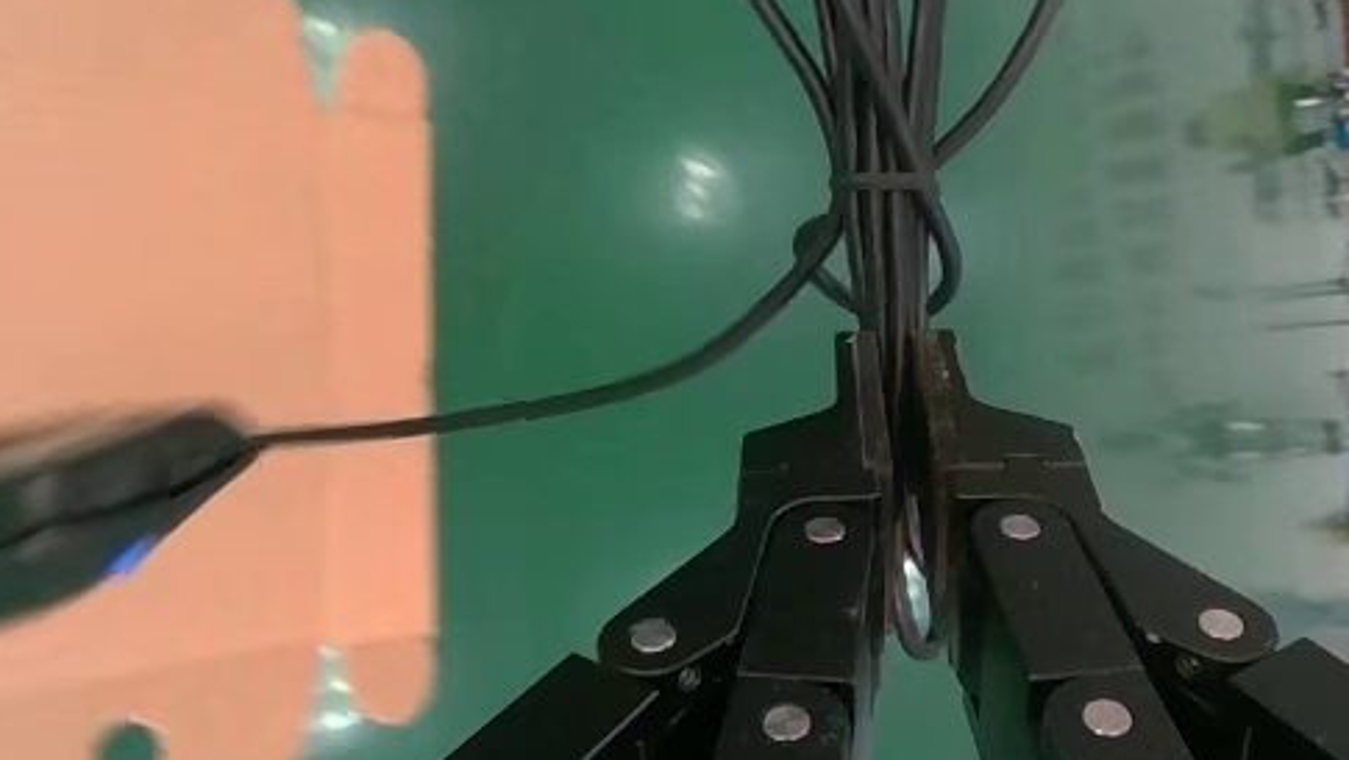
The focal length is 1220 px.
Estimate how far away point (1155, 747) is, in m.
0.09
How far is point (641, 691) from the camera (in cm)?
9.5
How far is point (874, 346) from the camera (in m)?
0.15
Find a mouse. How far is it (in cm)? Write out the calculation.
Location: (1, 521)
Endpoints: (11, 430), (60, 601)
Apparent size = sqrt((60 - 11)^2 + (601 - 430)^2) = 178 px
Real size: about 6.5 cm
Depth = focal length * real size / apparent size = 1220 * 6.5 / 178 = 44.6 cm
